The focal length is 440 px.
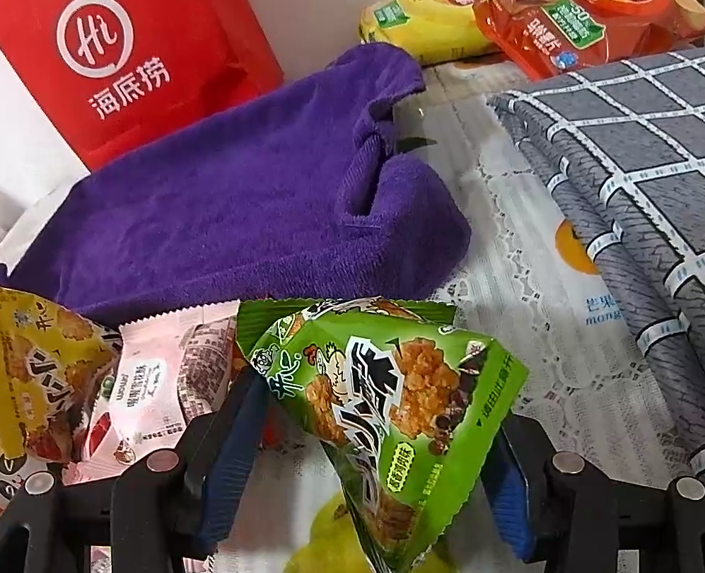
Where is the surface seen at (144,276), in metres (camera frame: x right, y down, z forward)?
(-0.133, -0.005, 0.255)

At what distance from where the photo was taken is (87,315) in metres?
0.19

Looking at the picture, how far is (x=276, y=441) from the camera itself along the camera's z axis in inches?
5.89

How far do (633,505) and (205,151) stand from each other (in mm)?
357

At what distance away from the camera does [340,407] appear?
3.51 inches

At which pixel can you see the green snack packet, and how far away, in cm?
(393,407), 8.0 cm

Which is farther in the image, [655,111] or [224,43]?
[224,43]

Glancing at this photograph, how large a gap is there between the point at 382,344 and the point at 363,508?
0.04 metres

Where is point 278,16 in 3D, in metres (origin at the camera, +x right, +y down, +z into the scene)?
(-0.083, -0.291, 0.402)

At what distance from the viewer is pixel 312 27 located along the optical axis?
0.41 m

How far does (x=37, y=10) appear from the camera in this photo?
0.26m

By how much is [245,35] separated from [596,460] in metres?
0.42

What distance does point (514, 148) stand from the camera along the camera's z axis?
21.5 centimetres

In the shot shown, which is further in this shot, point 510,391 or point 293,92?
point 293,92

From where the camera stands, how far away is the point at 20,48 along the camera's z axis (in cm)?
28.6

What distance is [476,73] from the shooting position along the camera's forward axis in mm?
303

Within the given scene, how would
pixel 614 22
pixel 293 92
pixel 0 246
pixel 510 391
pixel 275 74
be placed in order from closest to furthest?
pixel 510 391 → pixel 614 22 → pixel 293 92 → pixel 275 74 → pixel 0 246

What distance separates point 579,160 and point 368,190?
8.4cm
